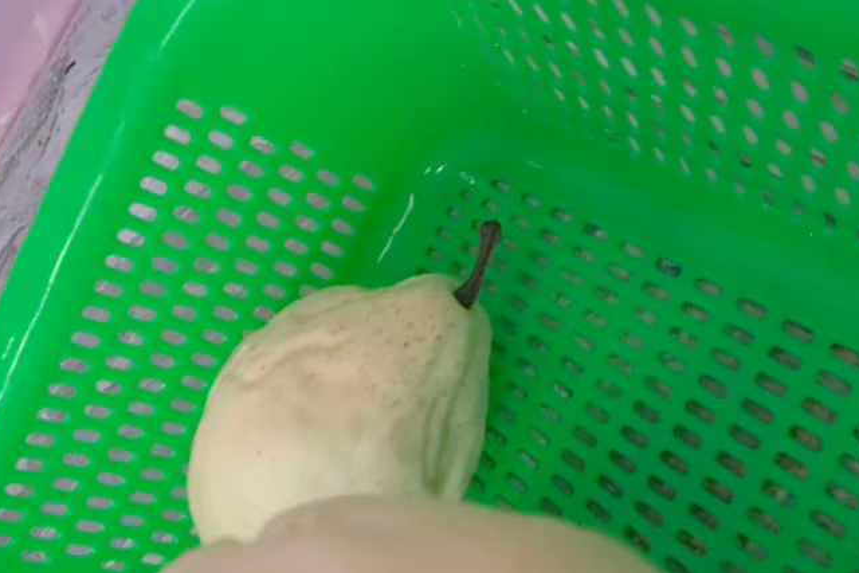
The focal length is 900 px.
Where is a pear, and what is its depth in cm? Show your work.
Pixel: (344, 405)
Opposite edges: (203, 412), (489, 357)
Size in the image = √((489 - 203)² + (412 - 357)²) = 291 px
Physical size ≈ 7.0 cm
Depth = focal length · physical size / size in the image = 900 · 7.0 / 291 = 21.6 cm
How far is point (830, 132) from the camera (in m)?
0.159
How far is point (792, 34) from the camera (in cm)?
14.1
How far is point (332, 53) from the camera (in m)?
0.241
